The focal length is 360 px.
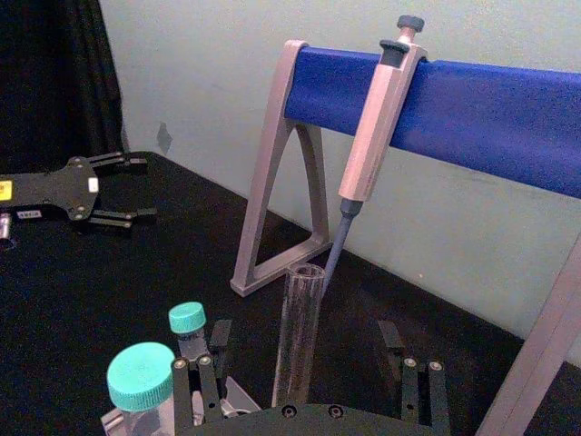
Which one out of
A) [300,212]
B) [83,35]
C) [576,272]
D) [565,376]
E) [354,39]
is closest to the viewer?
[576,272]

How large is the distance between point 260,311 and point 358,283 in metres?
0.129

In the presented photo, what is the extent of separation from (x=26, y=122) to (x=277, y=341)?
0.832 m

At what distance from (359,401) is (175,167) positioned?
2.051 feet

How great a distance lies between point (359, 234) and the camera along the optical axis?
497 millimetres

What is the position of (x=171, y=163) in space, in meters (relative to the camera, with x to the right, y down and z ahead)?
(-0.262, -0.121, 0.797)

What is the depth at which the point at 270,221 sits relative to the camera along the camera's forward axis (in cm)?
57.9

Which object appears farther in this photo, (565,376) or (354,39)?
(354,39)

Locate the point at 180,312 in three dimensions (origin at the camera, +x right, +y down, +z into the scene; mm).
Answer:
(-67, 58, 222)

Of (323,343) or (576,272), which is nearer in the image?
(576,272)

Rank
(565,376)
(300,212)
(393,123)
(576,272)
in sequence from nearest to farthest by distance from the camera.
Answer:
(576,272)
(393,123)
(565,376)
(300,212)

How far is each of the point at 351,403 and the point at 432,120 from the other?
0.242 metres

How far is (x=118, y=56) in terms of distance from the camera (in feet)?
2.755

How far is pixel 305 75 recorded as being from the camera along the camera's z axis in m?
0.336

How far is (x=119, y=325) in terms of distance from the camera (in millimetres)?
374

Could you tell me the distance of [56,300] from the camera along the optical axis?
0.404 m

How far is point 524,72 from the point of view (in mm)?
224

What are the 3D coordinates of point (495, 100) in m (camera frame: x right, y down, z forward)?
(0.136, -0.078, 0.233)

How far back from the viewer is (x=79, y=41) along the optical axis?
0.818 metres

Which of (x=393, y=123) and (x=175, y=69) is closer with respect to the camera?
(x=393, y=123)

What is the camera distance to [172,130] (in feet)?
2.554

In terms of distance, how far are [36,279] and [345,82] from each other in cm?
42.7

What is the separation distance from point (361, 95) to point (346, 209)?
0.097 m
